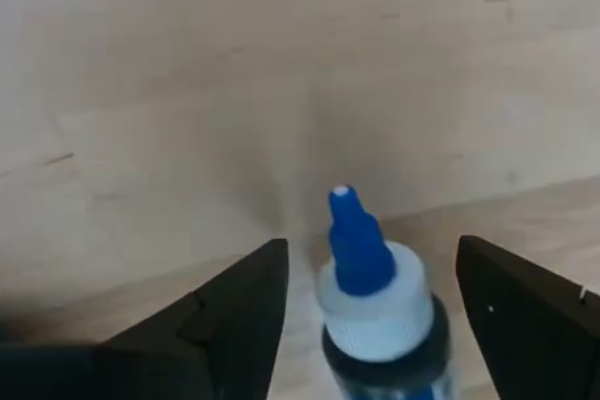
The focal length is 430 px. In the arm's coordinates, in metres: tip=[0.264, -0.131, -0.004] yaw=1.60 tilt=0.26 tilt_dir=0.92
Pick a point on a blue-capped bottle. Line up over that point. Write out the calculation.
Blue-capped bottle: pixel (387, 328)
Going straight down, the gripper lands at: (378, 253)
Gap right in the picture ≈ -0.005 m, ignoring height (the point only appears right of the landing spot because of the viewpoint)
Gap up in the picture ≈ 0.000 m
Picture right, in the arm's axes = (cos(yaw), sin(yaw)) = (cos(1.60), sin(1.60)) = (-0.029, 1.000)
Picture up, in the arm's axes = (-sin(yaw), cos(yaw)) = (-1.000, -0.029)
Move = gap right × picture right + gap up × picture up = -0.005 × (-0.029, 1.000) + 0.000 × (-1.000, -0.029) = (0.000, -0.005) m
Target = tip + move = (0.264, -0.131) + (0.000, -0.005) = (0.264, -0.136) m
Distance to move = √(0.000² + (-0.005)²) = 0.005 m
Lined up before the move (within 0.02 m)? 0.005 < 0.02, so yes
